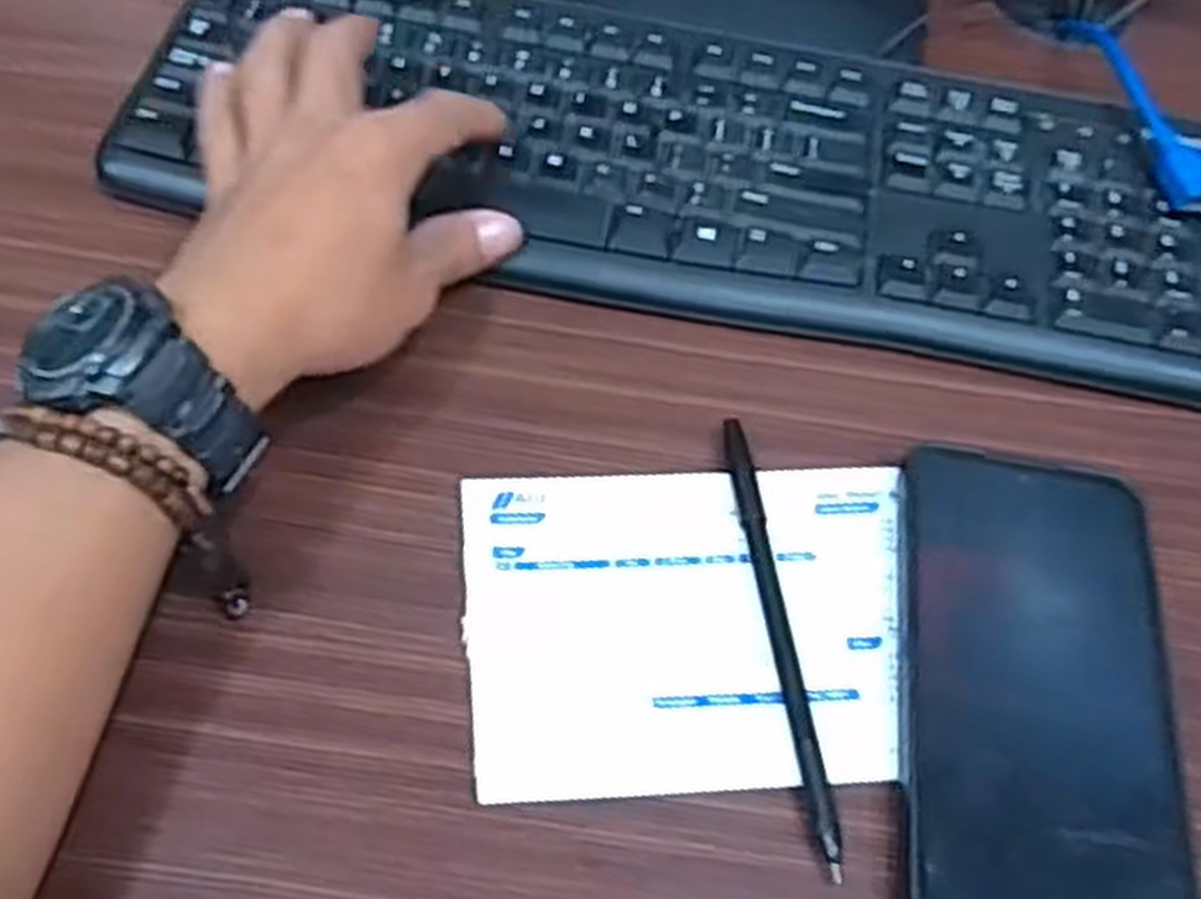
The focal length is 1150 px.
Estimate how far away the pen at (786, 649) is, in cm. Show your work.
Opposite edges: (728, 417), (836, 884)
Real size across the line of sight ≈ 14.8 cm
Apparent size = √((836 - 728)² + (884 - 417)²) = 479 px
Distance = focal length · real size / apparent size = 1150 · 14.8 / 479 = 35.5 cm
